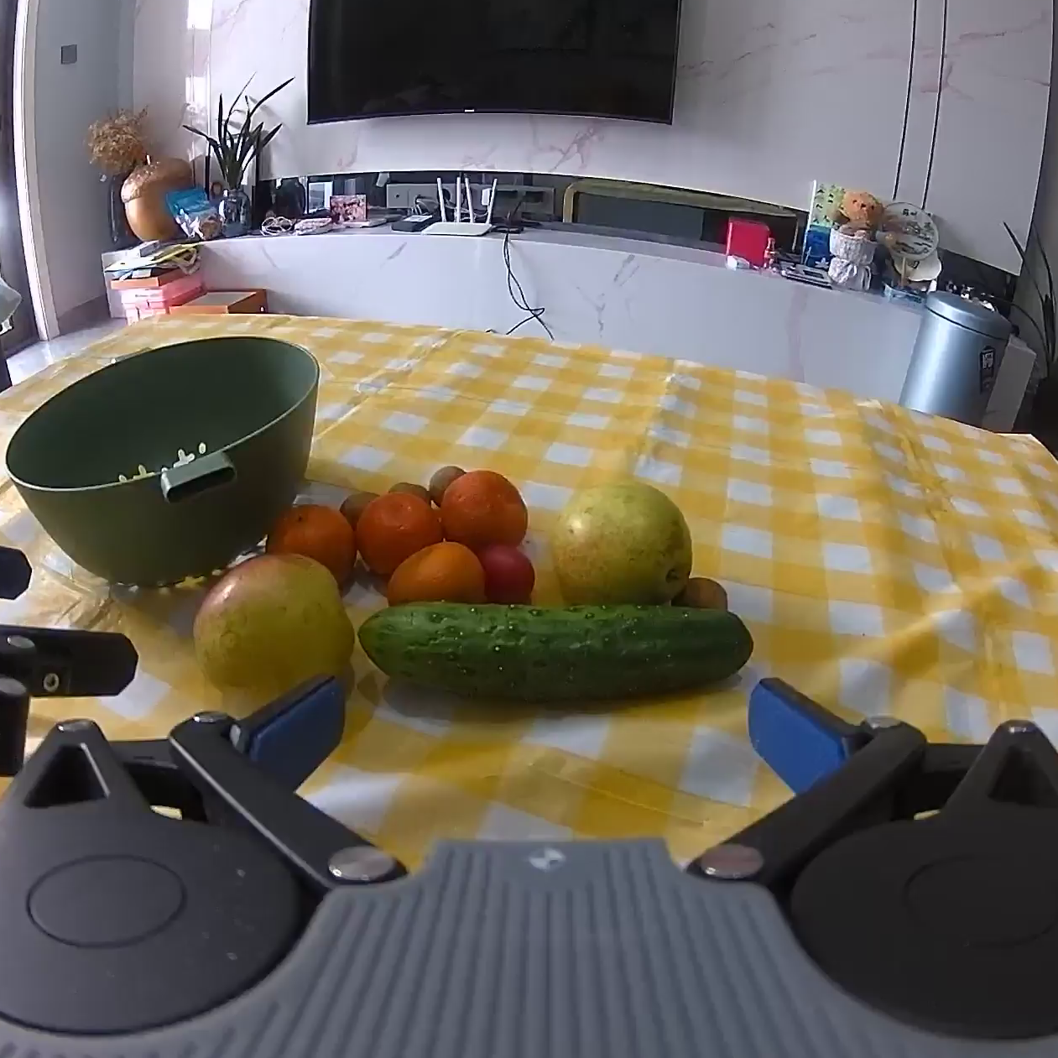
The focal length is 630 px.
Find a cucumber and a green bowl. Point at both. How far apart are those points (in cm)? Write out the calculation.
Cucumber: at (490, 650), depth ≈ 23.8 cm
Green bowl: at (233, 397), depth ≈ 39.0 cm
Offset in the image plane ≈ 23.9 cm
Depth offset = 39.0 - 23.8 = 15.2 cm
Straight-line distance = √(offset in the image plane² + depth offset²) = √(23.9² + 15.2²) = 28.3 cm
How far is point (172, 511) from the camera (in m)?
0.251
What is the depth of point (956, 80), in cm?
122.9
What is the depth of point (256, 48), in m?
1.637
